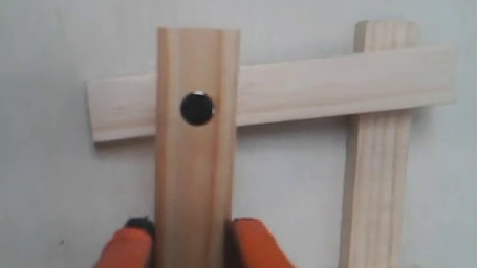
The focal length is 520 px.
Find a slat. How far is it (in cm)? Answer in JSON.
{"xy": [196, 58], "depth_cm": 10.4}
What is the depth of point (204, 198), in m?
0.109
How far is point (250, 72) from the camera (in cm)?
14.3
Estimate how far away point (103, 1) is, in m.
0.140
